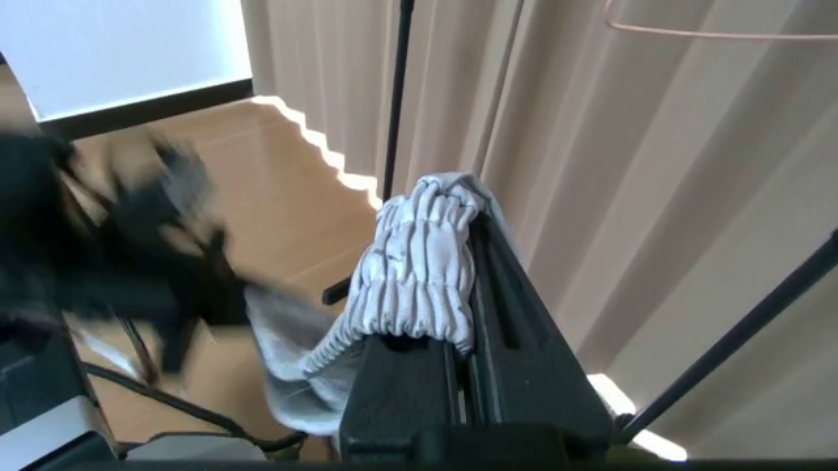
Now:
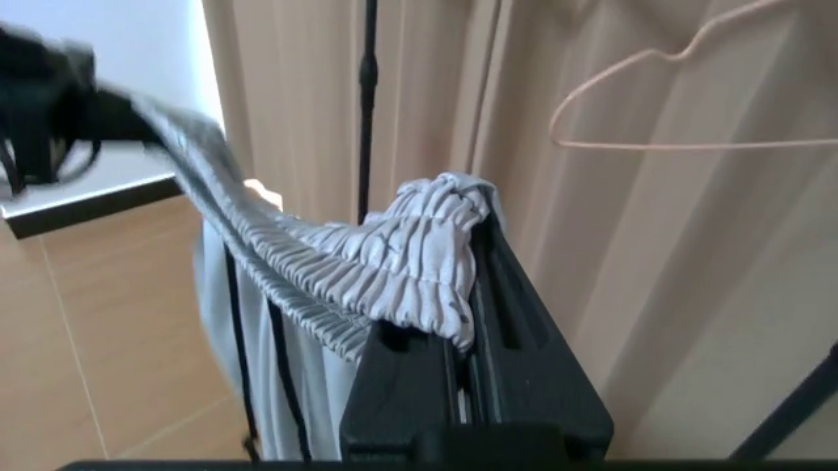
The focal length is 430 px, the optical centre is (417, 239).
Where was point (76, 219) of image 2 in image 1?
[106, 125]
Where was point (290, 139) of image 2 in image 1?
[321, 48]
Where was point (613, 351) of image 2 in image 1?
[628, 261]
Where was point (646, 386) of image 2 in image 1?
[654, 294]
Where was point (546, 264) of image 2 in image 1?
[573, 176]
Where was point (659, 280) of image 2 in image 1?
[681, 192]
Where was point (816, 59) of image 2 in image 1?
out of view
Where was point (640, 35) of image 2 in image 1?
out of view
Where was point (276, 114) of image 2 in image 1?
[308, 21]
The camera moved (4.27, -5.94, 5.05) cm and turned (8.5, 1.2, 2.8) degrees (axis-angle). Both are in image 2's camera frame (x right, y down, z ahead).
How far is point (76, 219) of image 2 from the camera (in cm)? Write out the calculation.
Match in image 1: (106, 125)
Lens distortion: small
With the camera's turn undone = (106, 125) rotated by (-8.5, -1.2, -2.8) degrees = (97, 205)
Shift in x = 97 - 76 = 21 px
Pixels from centre = 97 - 417 = -320 px
Depth = (focal length * move right - pixels from centre * move ahead) / shift = (430 * 4.27 - (-320) * 5.05) / 21 = (1836.1 - (-1616)) / 21 = 3452.1 / 21 = 164.4 cm
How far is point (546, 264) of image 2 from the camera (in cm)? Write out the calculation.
Match in image 1: (573, 176)
Lens distortion: small
With the camera's turn undone = (573, 176) rotated by (-8.5, -1.2, -2.8) degrees = (559, 233)
Shift in y = 233 - 264 = -31 px
Pixels from centre = 233 - 239 = -6 px
Depth = (focal length * move down - pixels from centre * move ahead) / shift = (430 * (-5.94) - (-6) * 5.05) / (-31) = (-2554.2 - (-30.3)) / (-31) = -2523.9 / (-31) = 81.4 cm
